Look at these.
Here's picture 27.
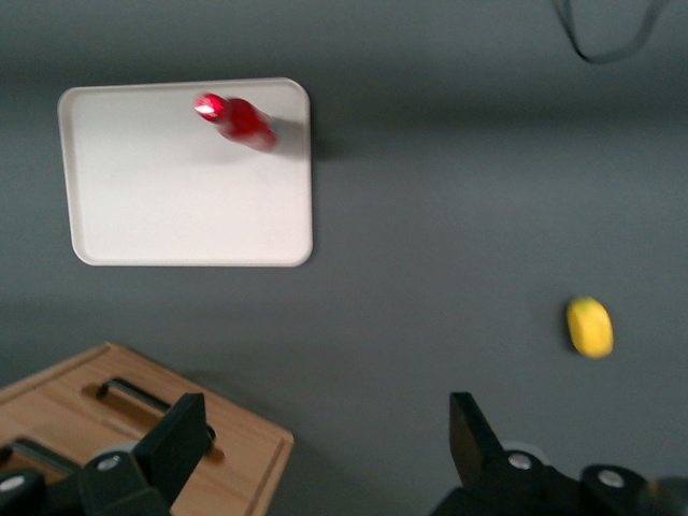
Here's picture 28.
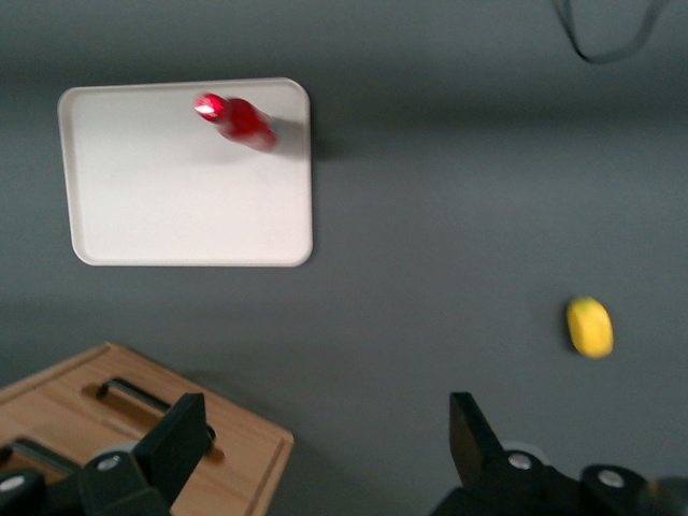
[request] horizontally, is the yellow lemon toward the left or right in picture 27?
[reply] Right
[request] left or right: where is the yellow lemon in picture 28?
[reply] Right
